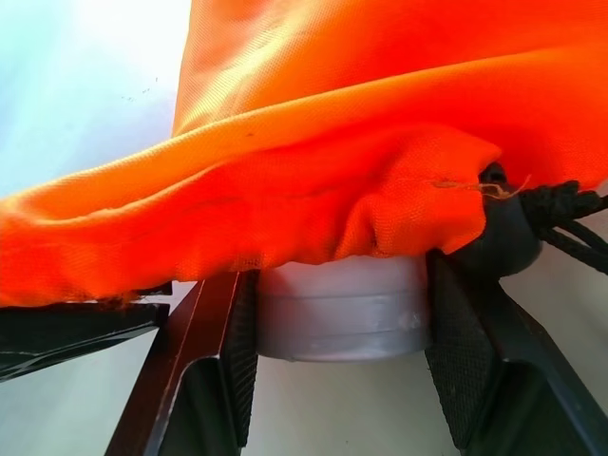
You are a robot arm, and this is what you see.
[request] What is the distance between the camera and the tube? [cm] Just the number.
[reply] 7.1
[request] Any idea how wide the tube is? [cm] Just the number.
[reply] 1.9
[request] Need to know how long the tube is before moving on. [cm] Just the number.
[reply] 3.5
